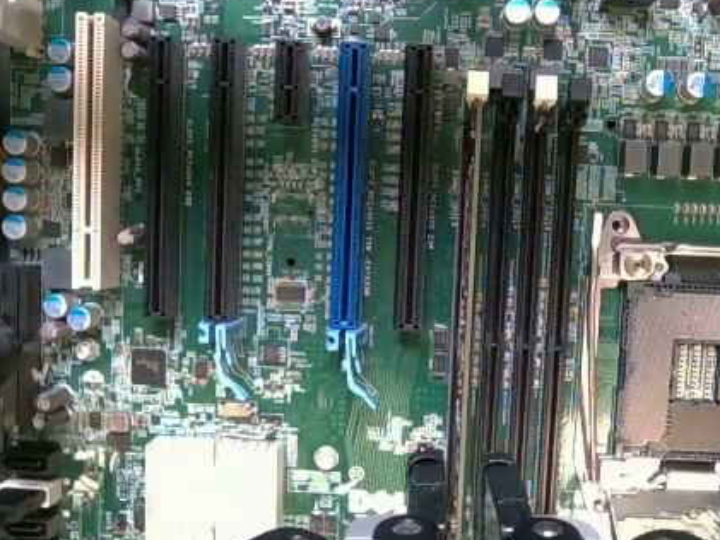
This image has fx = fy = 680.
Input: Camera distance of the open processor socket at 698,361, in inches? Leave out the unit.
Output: 8.4
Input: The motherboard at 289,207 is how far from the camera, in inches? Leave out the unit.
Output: 8.9
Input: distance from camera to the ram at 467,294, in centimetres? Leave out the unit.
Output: 21.8
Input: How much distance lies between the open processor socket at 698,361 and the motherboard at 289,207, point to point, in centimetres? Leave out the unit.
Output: 14.5
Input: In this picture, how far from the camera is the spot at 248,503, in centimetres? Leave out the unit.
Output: 22.2
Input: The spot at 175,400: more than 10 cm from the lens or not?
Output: Yes
